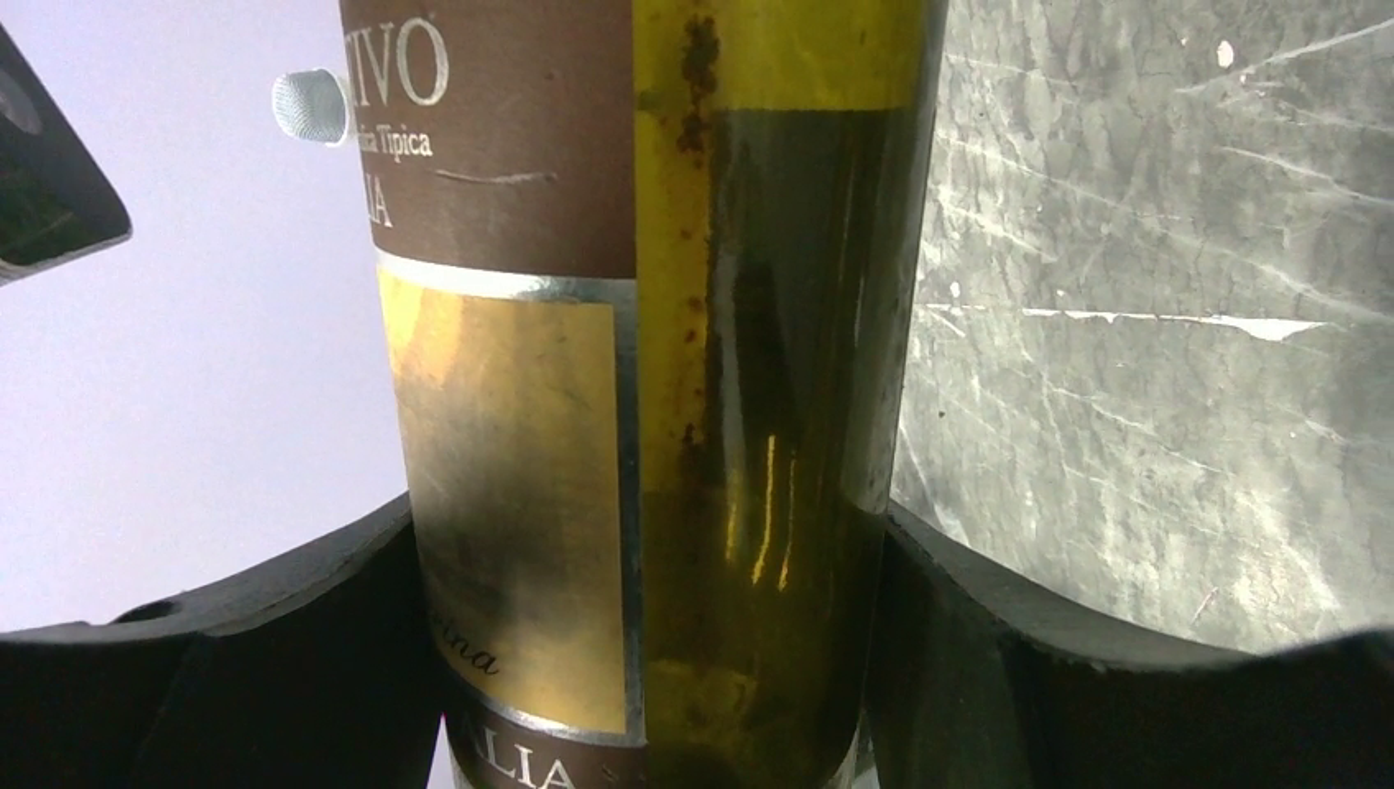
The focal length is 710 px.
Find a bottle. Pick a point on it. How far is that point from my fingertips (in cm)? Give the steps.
Where the fingertips would meet: pixel (665, 482), depth ≈ 14.9 cm
Bottle: pixel (646, 160), depth ≈ 6.6 cm
Forward = object depth - fingertip depth = 6.6 - 14.9 = -8.3 cm
Right of the fingertips ≈ 0.2 cm
Down from the fingertips ≈ -4.0 cm
Straight-line distance = sqrt(forward^2 + right^2 + down^2) = sqrt((-8.3)^2 + 0.2^2 + (-4.0)^2) = 9.2 cm
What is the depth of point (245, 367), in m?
0.632
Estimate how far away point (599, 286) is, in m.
0.070
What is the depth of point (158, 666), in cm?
4.9
